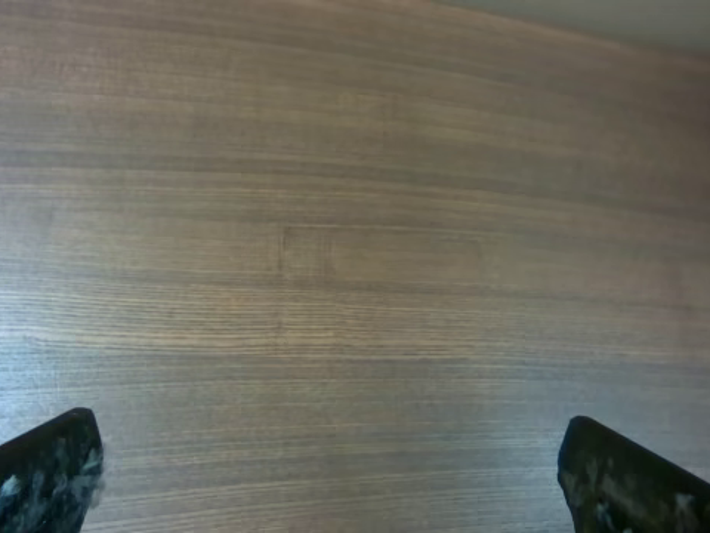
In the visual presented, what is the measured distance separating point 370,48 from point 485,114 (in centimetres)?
13.1

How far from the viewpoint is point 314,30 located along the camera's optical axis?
458 millimetres

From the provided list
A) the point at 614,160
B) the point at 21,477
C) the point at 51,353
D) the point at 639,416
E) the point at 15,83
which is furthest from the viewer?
the point at 614,160

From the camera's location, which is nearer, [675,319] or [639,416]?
[639,416]

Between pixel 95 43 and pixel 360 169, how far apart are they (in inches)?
9.61

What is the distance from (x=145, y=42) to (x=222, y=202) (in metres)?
0.165

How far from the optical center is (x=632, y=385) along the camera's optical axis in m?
0.410

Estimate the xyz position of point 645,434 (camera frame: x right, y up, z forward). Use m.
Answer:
(0.237, -0.137, 0.396)

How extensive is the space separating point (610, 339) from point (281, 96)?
0.355 metres

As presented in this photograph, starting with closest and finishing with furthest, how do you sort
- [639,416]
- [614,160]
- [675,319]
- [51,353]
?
1. [51,353]
2. [639,416]
3. [675,319]
4. [614,160]

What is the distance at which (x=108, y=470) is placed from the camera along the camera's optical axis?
28.4 cm

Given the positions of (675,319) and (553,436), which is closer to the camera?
(553,436)

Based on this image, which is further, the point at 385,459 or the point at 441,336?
the point at 441,336

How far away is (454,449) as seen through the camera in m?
0.348

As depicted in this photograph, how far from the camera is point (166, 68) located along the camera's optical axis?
39.8 centimetres

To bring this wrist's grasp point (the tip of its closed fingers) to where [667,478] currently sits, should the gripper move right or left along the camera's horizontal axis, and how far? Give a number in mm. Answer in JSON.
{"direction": "right", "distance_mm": 49}

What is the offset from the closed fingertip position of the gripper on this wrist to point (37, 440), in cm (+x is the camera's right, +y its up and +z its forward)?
(-4.6, 0.6, -2.1)

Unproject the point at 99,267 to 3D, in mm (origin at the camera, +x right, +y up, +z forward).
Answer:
(-178, 0, 326)

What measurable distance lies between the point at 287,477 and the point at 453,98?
0.371m

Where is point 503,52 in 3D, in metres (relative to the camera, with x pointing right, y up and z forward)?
(0.159, 0.230, 0.519)

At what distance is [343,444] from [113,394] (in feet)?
0.509

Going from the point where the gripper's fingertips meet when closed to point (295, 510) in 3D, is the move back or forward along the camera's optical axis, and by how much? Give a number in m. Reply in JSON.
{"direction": "forward", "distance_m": 0.210}

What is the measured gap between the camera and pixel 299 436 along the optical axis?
0.322 meters

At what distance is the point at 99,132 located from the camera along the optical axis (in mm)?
361

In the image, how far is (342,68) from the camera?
0.450 m

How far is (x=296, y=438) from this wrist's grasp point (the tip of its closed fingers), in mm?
243

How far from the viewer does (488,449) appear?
355 mm
